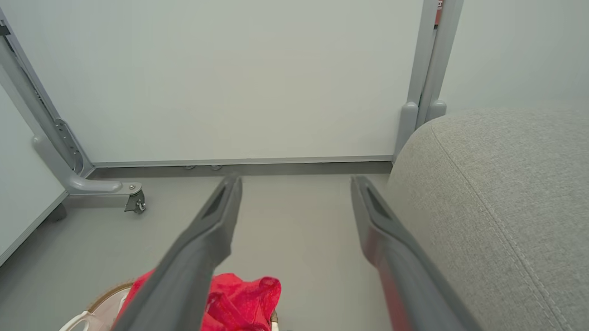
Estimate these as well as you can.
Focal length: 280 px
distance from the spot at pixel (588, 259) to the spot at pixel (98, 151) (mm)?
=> Approx. 1033 mm
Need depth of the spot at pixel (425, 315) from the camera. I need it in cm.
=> Approx. 6.0 cm
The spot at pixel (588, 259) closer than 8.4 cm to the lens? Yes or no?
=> No
